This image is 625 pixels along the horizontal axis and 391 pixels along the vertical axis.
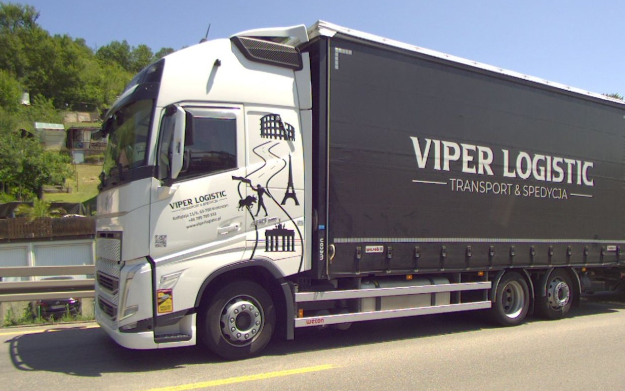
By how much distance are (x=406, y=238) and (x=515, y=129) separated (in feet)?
9.40

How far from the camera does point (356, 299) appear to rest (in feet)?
22.3

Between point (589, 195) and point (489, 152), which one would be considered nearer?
point (489, 152)

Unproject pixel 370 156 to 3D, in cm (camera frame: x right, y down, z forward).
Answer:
(76, -49, 671)

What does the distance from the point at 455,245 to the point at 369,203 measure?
171 centimetres

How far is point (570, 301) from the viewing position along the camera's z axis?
9375 mm

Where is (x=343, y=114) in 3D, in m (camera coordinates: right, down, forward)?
(0.40, -1.03, 6.77)

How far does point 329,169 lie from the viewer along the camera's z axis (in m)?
6.52

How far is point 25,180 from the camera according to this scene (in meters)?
38.6

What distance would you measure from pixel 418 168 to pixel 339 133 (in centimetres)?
142

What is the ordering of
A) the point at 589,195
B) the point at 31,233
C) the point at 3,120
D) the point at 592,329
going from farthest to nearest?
the point at 3,120
the point at 31,233
the point at 589,195
the point at 592,329

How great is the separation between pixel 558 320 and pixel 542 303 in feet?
1.30

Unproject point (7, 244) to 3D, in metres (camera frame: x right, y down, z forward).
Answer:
(-15.07, 2.30, 23.74)

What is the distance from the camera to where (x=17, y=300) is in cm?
830

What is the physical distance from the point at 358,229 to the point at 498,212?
2.88 meters

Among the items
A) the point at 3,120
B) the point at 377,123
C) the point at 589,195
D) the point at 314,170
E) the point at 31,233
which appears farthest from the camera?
the point at 3,120

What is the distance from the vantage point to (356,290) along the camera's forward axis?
21.6ft

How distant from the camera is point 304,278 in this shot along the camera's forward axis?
6102 mm

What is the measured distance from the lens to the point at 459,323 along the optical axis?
8193 millimetres

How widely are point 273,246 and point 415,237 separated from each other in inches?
90.3

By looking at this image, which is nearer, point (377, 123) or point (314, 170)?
point (314, 170)

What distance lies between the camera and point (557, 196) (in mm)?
9058

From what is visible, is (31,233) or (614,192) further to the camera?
(31,233)
